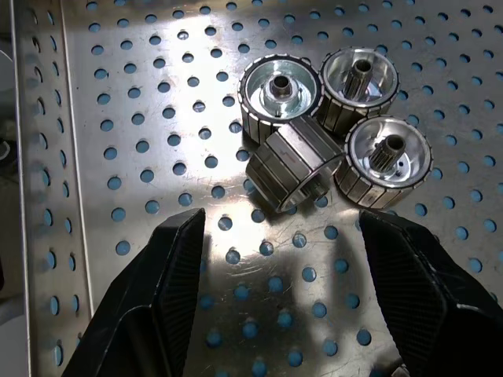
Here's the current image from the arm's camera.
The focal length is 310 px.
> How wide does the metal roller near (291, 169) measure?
3.3 cm
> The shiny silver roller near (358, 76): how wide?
3.1 cm
